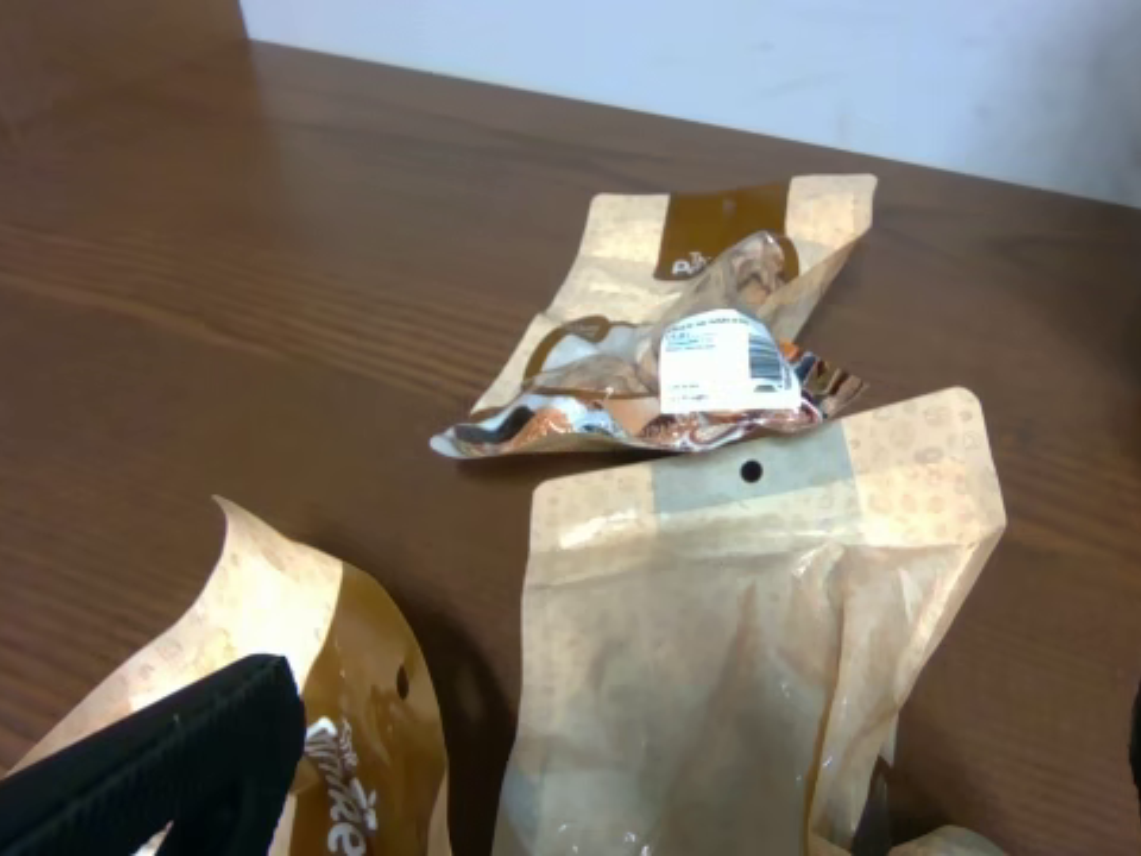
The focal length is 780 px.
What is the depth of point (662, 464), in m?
0.274
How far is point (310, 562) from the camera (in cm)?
20.3
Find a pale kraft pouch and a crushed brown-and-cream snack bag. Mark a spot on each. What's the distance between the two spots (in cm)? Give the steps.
Pale kraft pouch: pixel (742, 602), depth ≈ 20.8 cm
Crushed brown-and-cream snack bag: pixel (657, 364), depth ≈ 28.7 cm
Difference across the image ≈ 7.4 cm
Depth difference = 28.7 - 20.8 = 7.9 cm
Distance = √(difference across the image² + depth difference²) = √(7.4² + 7.9²) = 10.8 cm
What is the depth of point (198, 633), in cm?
21.3
